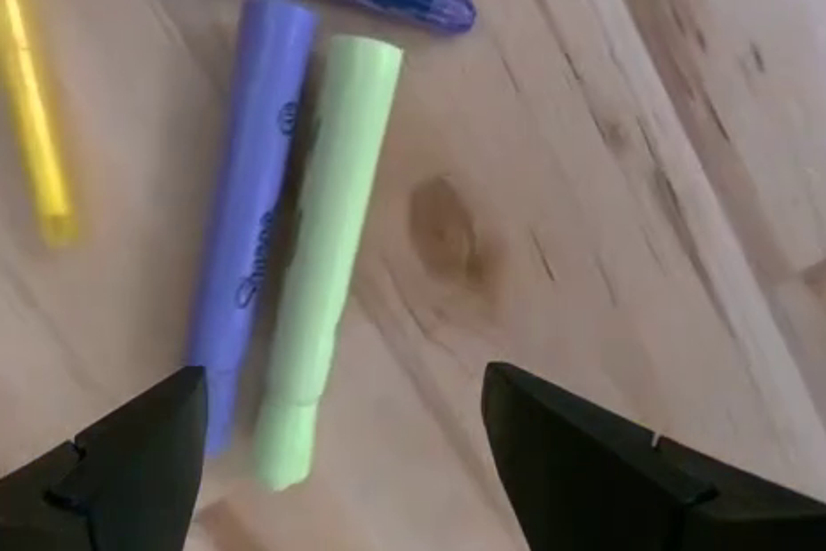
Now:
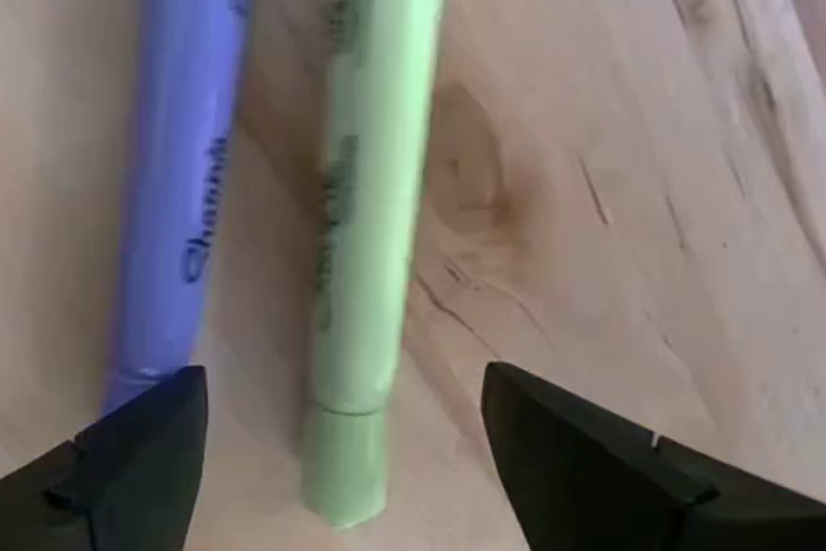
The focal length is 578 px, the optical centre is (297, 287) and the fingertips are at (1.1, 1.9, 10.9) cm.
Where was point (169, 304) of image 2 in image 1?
[226, 323]
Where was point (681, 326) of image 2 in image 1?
[616, 361]
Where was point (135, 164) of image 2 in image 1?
[212, 227]
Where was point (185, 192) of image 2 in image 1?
[243, 247]
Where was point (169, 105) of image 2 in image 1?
[237, 191]
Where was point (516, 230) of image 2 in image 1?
[484, 283]
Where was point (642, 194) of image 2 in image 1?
[579, 259]
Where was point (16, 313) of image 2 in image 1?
[125, 327]
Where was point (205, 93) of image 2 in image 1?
[260, 183]
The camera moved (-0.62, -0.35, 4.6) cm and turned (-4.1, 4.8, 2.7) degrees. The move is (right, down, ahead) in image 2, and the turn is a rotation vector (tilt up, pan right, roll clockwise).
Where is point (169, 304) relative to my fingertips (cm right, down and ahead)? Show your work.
In image 1: (226, 323)
Lens distortion: small
Without the rotation = (226, 323) rotated by (4.1, -4.8, -2.7) degrees = (177, 286)
Disparity in y = 286 − 304 = -18 px
Pixels from centre = 286 − 287 = -1 px
Depth = (focal length × move down − pixels from centre × move ahead) / disparity = (578 × (-0.35) − (-1) × 4.6) / (-18) = (-202.3 − (-4.6)) / (-18) = -197.7 / (-18) = 11.0 cm
Right of the camera = (x − centre x) × depth / focal length = (169 − 297) × 11.0 / 578 = -2.4 cm
Down from the camera = (y − centre y) × depth / focal length = (304 − 287) × 11.0 / 578 = 0.3 cm
From the fingertips = (right, down, depth) − fingertips = (-2.4, 0.3, 11.0) − (1.1, 1.9, 10.9) = (-3.5, -1.6, 0.1) cm
Would the fingertips close on that exact spot? maybe
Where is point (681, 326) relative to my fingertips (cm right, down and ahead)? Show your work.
In image 1: (616, 361)
Lens distortion: small
Without the rotation = (616, 361) rotated by (4.1, -4.8, -2.7) degrees = (556, 304)
Disparity in x = 556 − 681 = -125 px
Pixels from centre = 556 − 297 = 259 px
Depth = (focal length × move right − pixels from centre × move ahead) / disparity = (578 × (-0.62) − 259 × 4.6) / (-125) = (-358.36 − 1191.4) / (-125) = -1549.76 / (-125) = 12.4 cm
Right of the camera = (x − centre x) × depth / focal length = (681 − 297) × 12.4 / 578 = 8.2 cm
Down from the camera = (y − centre y) × depth / focal length = (326 − 287) × 12.4 / 578 = 0.8 cm
From the fingertips = (right, down, depth) − fingertips = (8.2, 0.8, 12.4) − (1.1, 1.9, 10.9) = (7.1, -1.1, 1.5) cm
Would the fingertips close on that exact spot? no
